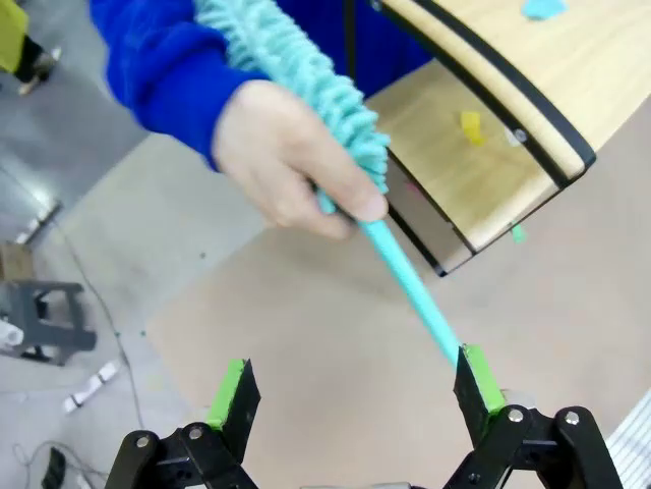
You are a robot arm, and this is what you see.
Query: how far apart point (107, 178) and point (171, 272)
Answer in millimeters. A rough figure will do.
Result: 671
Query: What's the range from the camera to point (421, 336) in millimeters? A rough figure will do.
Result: 477
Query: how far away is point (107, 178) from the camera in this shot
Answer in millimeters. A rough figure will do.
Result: 1631
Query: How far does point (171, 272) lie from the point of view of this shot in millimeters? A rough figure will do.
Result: 1480
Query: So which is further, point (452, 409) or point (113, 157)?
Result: point (113, 157)
